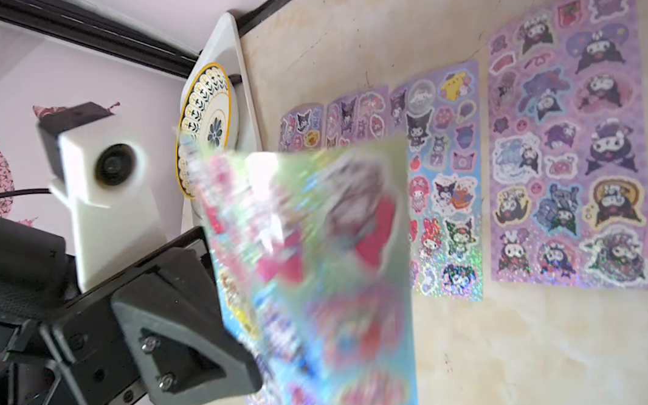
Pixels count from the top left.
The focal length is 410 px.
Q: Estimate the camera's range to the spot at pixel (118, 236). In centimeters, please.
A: The spot at pixel (118, 236) sits about 19.5 cm away.
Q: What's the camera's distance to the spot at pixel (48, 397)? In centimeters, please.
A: It's 24.6 cm away.
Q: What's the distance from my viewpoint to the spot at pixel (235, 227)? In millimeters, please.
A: The spot at pixel (235, 227) sits about 116 mm away.
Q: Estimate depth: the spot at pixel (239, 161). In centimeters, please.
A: Estimated at 10.6 cm.
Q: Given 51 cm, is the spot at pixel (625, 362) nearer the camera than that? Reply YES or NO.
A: YES
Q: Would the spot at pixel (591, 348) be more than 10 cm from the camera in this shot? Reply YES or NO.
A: YES
